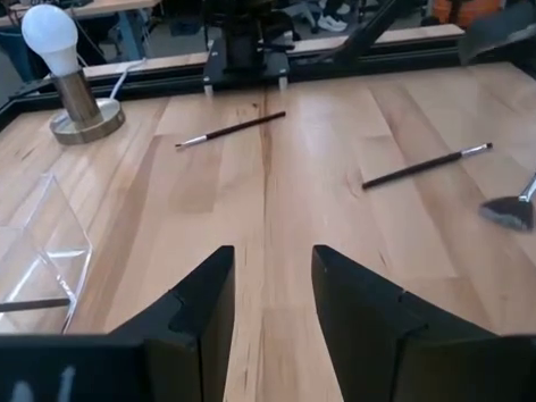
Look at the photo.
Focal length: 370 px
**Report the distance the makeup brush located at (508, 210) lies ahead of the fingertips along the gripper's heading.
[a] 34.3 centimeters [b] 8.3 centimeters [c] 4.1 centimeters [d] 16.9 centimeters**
d

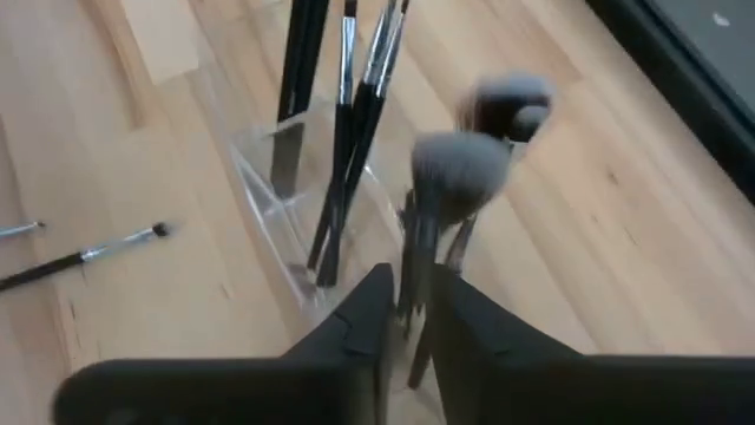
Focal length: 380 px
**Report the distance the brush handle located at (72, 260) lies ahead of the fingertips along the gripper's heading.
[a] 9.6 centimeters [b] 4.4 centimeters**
a

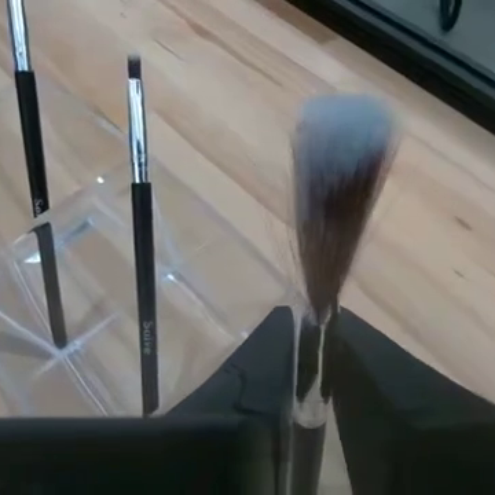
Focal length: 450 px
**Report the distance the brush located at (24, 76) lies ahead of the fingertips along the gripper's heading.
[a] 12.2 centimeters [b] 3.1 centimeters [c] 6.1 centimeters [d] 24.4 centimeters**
c

